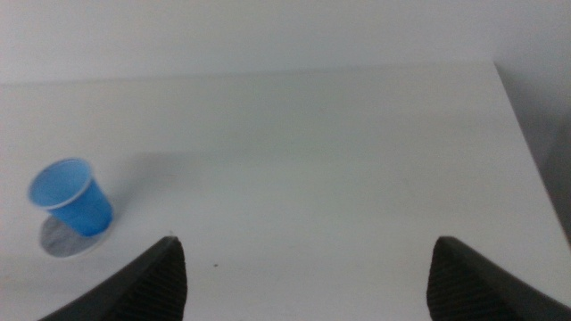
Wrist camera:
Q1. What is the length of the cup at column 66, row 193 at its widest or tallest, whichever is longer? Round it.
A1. roughly 9cm

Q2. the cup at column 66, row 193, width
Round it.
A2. roughly 6cm

